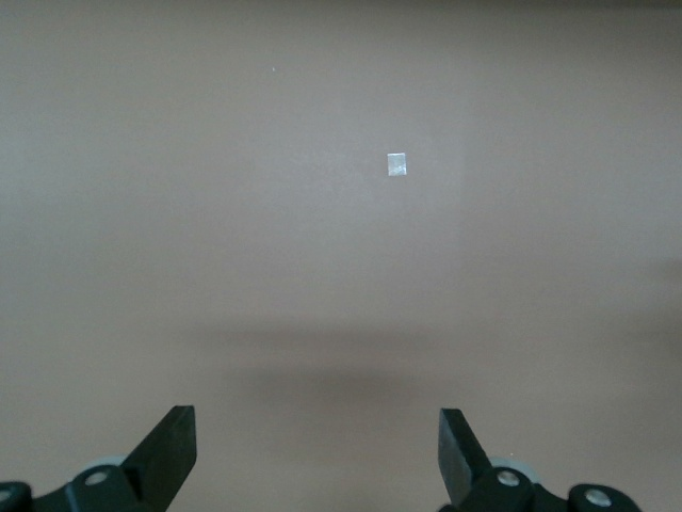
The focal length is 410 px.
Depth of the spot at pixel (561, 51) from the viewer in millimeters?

approximately 548 millimeters

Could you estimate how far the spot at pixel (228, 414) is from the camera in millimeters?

approximately 579 millimeters

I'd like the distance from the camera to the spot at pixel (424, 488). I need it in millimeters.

approximately 586 millimeters

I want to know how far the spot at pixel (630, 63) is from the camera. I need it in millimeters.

approximately 549 millimeters

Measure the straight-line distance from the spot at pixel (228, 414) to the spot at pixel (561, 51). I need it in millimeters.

approximately 673 millimeters

